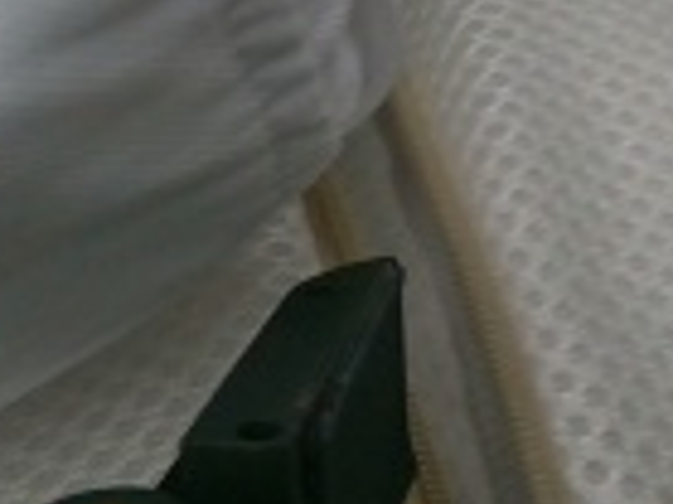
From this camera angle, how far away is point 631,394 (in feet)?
0.399

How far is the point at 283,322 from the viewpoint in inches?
3.50

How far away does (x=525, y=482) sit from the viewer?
0.388ft

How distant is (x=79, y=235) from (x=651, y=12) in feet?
0.334

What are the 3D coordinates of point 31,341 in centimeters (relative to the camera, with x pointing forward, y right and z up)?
(10.2, -2.7, -0.8)

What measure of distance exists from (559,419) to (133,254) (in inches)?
2.02

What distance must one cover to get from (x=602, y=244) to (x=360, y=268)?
1.84 inches

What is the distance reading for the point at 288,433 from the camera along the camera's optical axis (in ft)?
0.235

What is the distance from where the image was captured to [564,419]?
120 millimetres

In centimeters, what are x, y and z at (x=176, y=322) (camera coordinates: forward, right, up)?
(11.9, -1.6, -0.8)

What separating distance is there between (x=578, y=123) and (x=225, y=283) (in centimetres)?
5.4

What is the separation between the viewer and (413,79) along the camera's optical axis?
0.151 meters

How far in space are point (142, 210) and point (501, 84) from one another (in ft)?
0.218

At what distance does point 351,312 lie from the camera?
8.9 cm

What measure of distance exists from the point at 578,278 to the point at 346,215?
3.4 cm

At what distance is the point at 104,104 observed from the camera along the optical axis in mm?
92

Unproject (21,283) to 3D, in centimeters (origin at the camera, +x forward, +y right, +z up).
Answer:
(9.8, -2.6, -0.3)

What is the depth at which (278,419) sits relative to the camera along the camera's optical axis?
7.4 centimetres
